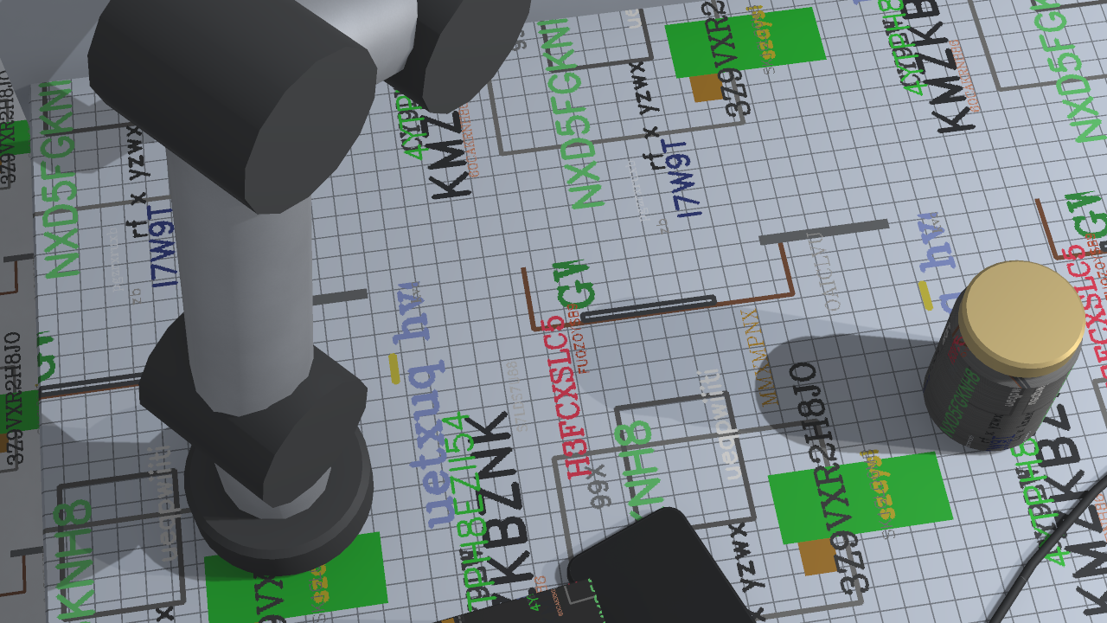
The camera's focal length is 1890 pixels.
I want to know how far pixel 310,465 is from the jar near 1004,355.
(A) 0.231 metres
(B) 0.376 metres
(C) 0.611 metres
B
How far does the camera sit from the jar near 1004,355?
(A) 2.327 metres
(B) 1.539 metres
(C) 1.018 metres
C
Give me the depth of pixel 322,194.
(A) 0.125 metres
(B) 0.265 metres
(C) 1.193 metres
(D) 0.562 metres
C
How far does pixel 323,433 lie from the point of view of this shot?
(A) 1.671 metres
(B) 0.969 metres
B
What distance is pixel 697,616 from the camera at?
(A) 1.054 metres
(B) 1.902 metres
A
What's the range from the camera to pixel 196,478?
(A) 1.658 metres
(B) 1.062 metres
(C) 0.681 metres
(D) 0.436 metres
B
